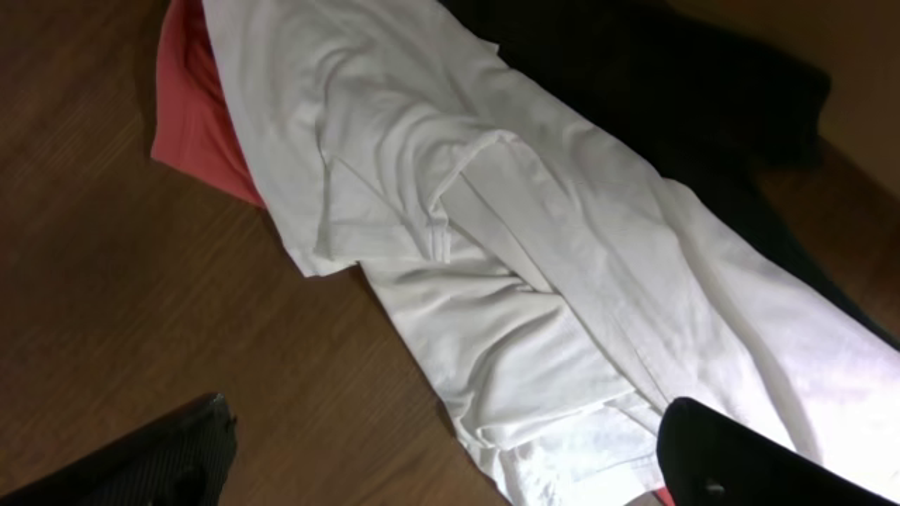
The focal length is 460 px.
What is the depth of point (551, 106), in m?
0.30
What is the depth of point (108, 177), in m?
0.29
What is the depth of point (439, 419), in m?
0.30
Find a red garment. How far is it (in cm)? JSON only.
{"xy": [194, 142], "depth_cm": 28.7}
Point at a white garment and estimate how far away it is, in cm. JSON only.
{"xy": [608, 308], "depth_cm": 28.0}
